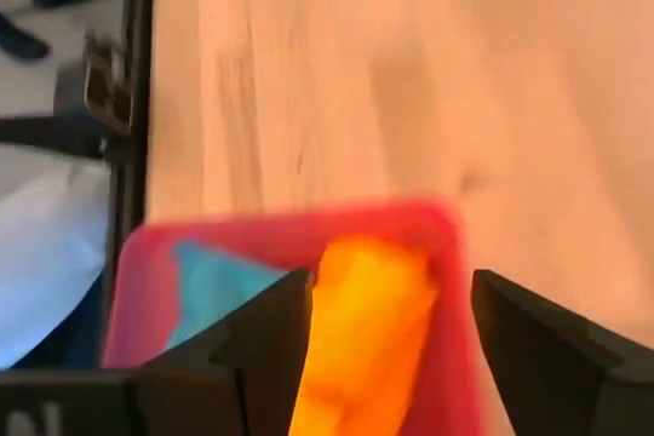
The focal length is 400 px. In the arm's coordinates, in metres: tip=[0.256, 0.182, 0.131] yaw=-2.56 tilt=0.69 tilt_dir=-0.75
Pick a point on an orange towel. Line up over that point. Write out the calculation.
Orange towel: at (376, 290)
Where the gripper would land: (421, 314)
Error right in the image ≈ -0.022 m
Error up in the image ≈ 0.011 m
Image right, in the arm's axes = (cos(yaw), sin(yaw)) = (cos(-2.56), sin(-2.56)) = (-0.836, -0.549)
Image up, in the arm's axes = (-sin(yaw), cos(yaw)) = (0.549, -0.836)
Move = error right * image right + error up * image up = -0.022 * (-0.836, -0.549) + 0.011 * (0.549, -0.836) = (0.024, 0.003) m
New position = tip + move = (0.256, 0.182) + (0.024, 0.003) = (0.280, 0.185) m
Length of the move = sqrt(0.024^2 + 0.003^2) = 0.024 m
Already lined up (within 0.02 m)? 0.024 >= 0.02, so no
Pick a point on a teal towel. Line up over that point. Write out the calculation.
Teal towel: at (224, 279)
Where the gripper would land: (421, 314)
Error right in the image ≈ -0.109 m
Error up in the image ≈ 0.019 m
Image right, in the arm's axes = (cos(yaw), sin(yaw)) = (cos(-2.56), sin(-2.56)) = (-0.836, -0.549)
Image up, in the arm's axes = (-sin(yaw), cos(yaw)) = (0.549, -0.836)
Move = error right * image right + error up * image up = -0.109 * (-0.836, -0.549) + 0.019 * (0.549, -0.836) = (0.102, 0.044) m
New position = tip + move = (0.256, 0.182) + (0.102, 0.044) = (0.358, 0.226) m
Length of the move = sqrt(0.102^2 + 0.044^2) = 0.111 m
Already lined up (within 0.02 m)? 0.111 >= 0.02, so no
